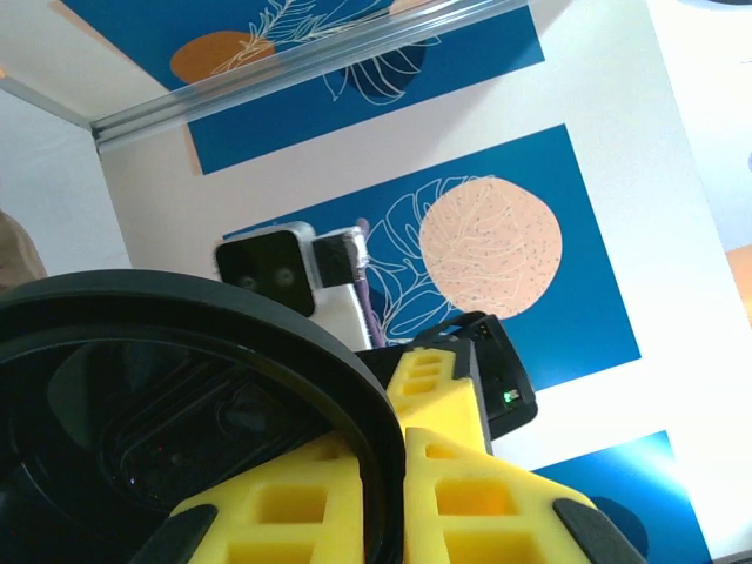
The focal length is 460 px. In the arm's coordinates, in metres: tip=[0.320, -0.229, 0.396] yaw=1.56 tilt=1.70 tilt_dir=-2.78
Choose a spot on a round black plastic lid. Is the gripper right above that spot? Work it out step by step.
Round black plastic lid: pixel (176, 411)
Going straight down, the gripper lands at: (129, 542)
Error right in the picture ≈ -0.024 m (as if seen from straight overhead; perspective puts the point's pixel right of the landing spot)
Error up in the picture ≈ -0.010 m (as if seen from straight overhead; perspective puts the point's pixel above the landing spot)
Picture right, in the arm's axes = (cos(yaw), sin(yaw)) = (cos(1.56), sin(1.56)) = (0.011, 1.000)
Picture up, in the arm's axes = (-sin(yaw), cos(yaw)) = (-1.000, 0.011)
Move = error right × picture right + error up × picture up = -0.024 × (0.011, 1.000) + (-0.010) × (-1.000, 0.011) = (0.010, -0.024) m
Target = tip + move = (0.320, -0.229) + (0.010, -0.024) = (0.330, -0.253) m
Distance to move = √(0.010² + (-0.024)²) = 0.026 m
Lined up (within 0.02 m)? 0.026 ≥ 0.02, so no
